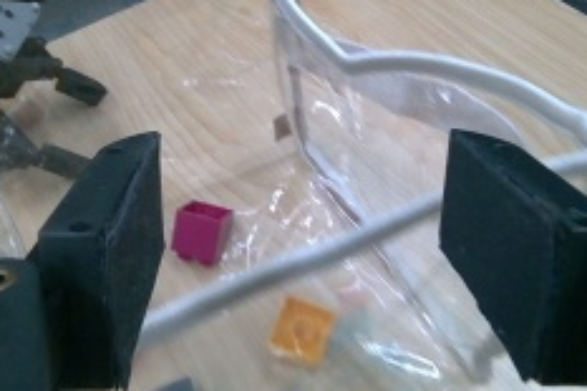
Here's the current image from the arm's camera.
**To move the orange seen at (303, 329) onto the spot of the magenta by the shortest path, which way does it go in the image, left or right?
a. left b. right**
a

**Which side of the orange seen at (303, 329) is the magenta not on, left or right?
a. right b. left**
a

